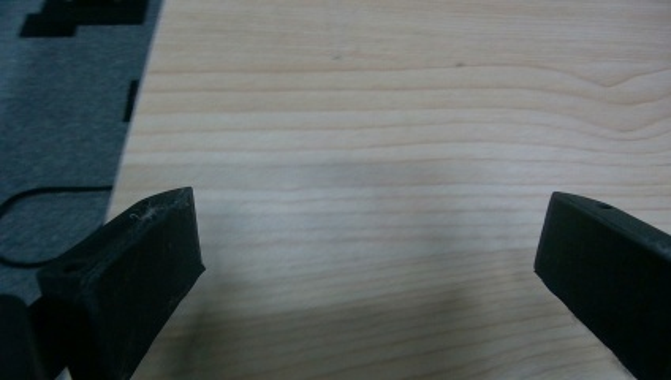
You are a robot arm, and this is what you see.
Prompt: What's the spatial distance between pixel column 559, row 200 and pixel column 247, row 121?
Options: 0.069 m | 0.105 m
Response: 0.105 m

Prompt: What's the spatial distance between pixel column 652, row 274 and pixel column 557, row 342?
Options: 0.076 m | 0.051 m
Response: 0.051 m

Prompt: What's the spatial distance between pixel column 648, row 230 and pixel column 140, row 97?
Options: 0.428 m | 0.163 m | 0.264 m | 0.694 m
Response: 0.163 m

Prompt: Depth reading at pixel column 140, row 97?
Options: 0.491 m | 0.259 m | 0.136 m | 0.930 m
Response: 0.136 m

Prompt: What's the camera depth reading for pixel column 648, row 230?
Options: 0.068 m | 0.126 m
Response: 0.068 m

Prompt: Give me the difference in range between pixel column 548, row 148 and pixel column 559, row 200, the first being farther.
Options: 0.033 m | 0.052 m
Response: 0.052 m

